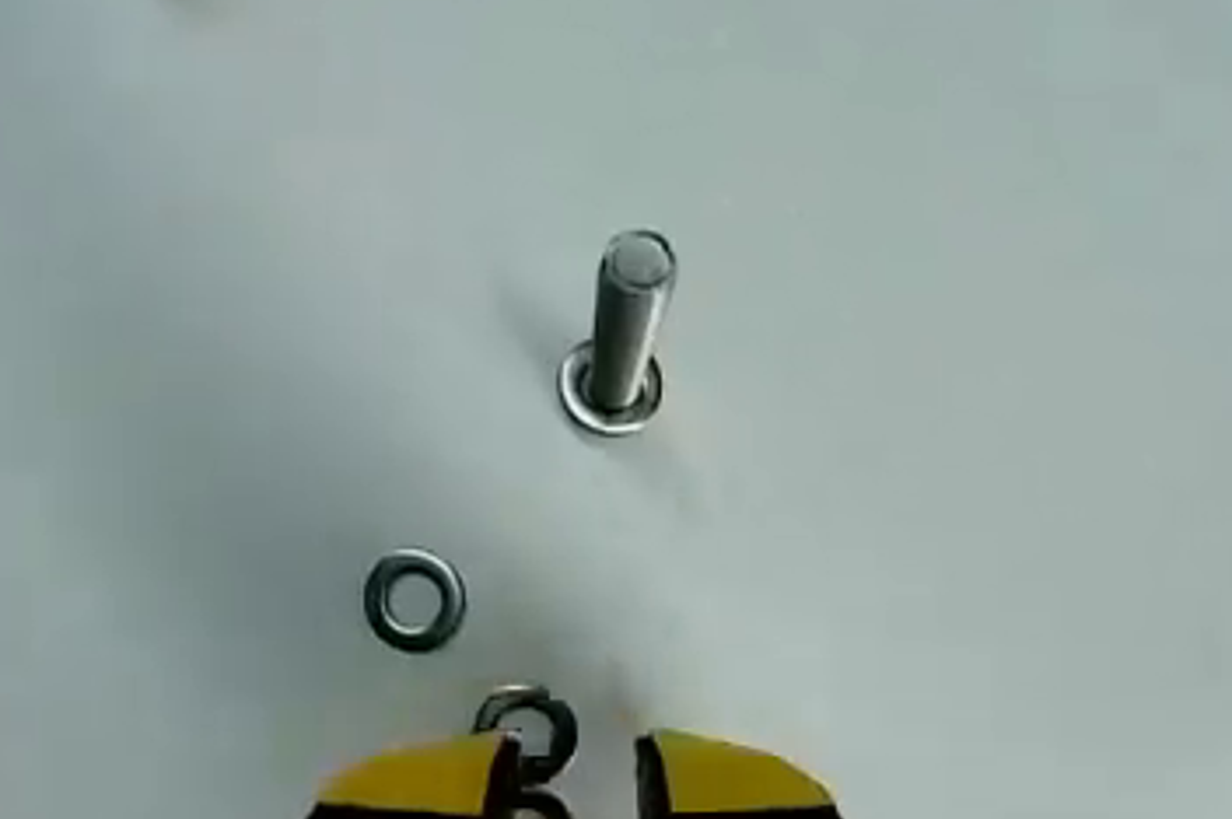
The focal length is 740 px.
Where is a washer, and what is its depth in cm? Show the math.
Location: (411, 561)
Opposite edges: (414, 551), (414, 652)
Apparent size = 652 - 551 = 101 px
Physical size: about 2.0 cm
Depth = focal length * physical size / apparent size = 740 * 2.0 / 101 = 14.7 cm
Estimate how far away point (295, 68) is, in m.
0.170
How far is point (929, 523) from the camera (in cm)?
13.7
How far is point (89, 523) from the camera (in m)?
0.141
